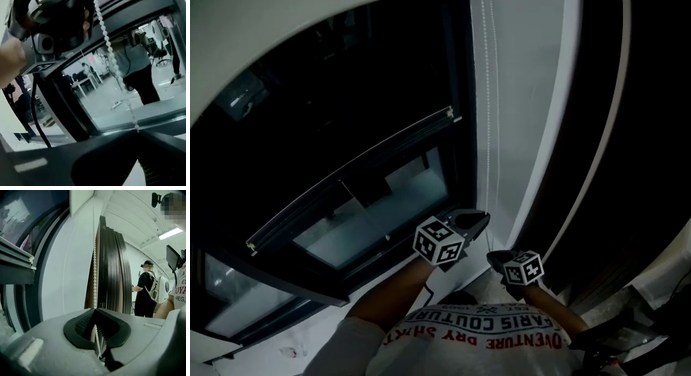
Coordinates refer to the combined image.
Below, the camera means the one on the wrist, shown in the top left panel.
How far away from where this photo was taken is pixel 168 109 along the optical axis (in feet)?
1.86

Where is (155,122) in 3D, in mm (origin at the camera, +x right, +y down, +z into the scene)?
(378, 201, 563)

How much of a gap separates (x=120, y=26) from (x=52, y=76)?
1.986ft

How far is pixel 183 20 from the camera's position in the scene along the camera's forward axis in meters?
0.19

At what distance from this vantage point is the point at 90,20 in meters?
0.14

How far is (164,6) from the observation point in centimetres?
22.6

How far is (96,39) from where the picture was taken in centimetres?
42.8

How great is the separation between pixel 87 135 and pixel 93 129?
75 mm

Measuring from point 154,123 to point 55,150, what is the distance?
0.66 m

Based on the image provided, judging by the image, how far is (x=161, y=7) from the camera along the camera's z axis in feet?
0.77

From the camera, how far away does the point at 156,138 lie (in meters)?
0.07

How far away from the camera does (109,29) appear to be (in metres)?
0.38

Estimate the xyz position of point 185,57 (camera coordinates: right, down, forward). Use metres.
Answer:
(0.407, -0.162, 0.318)

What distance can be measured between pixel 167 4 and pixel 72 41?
0.36 metres

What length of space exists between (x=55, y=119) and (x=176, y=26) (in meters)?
0.92

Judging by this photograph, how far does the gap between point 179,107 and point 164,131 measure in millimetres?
210

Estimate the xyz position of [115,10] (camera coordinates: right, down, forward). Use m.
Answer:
(0.059, -0.315, 0.325)

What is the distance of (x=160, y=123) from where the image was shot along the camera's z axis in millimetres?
525
